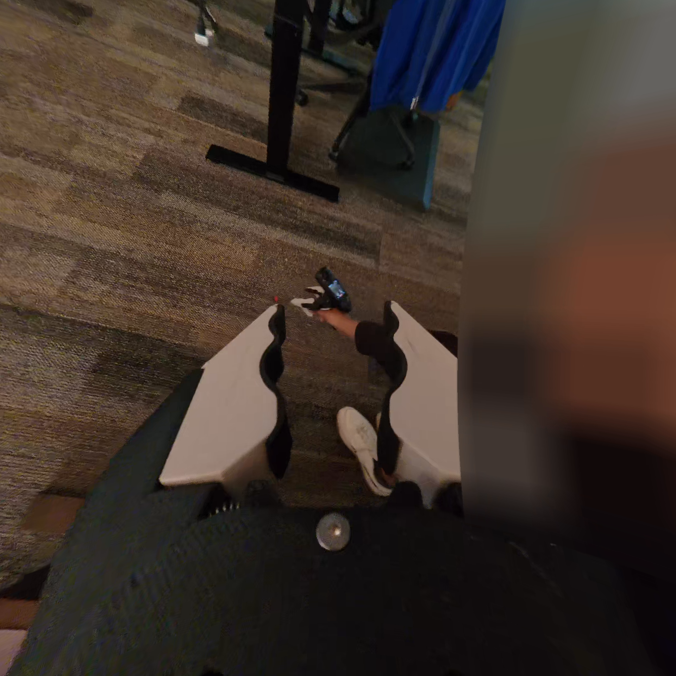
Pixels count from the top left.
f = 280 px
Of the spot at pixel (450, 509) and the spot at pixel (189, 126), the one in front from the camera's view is the spot at pixel (450, 509).
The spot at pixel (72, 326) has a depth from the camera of 832 millimetres.
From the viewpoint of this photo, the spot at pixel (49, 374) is 776 millimetres away.
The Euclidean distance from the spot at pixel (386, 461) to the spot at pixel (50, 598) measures 69 millimetres.
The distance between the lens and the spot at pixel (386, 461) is 79 millimetres.
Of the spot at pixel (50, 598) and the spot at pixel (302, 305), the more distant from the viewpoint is the spot at pixel (302, 305).
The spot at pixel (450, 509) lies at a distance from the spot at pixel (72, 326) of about 1116 millimetres.
